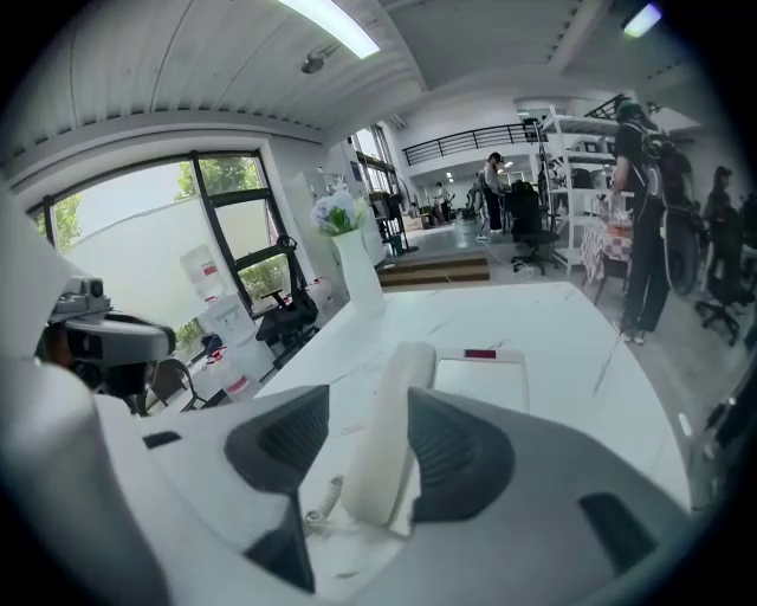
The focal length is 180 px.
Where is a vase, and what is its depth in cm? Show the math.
Location: (363, 287)
Edges: (346, 233), (373, 316)
Apparent size = √((373 − 346)² + (316 − 233)²) = 87 px
Real size ≈ 23.2 cm
Depth = focal length × real size ÷ apparent size = 180 × 23.2 ÷ 87 = 48.0 cm
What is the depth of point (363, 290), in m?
0.478
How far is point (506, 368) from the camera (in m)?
0.167
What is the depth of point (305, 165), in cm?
228.8
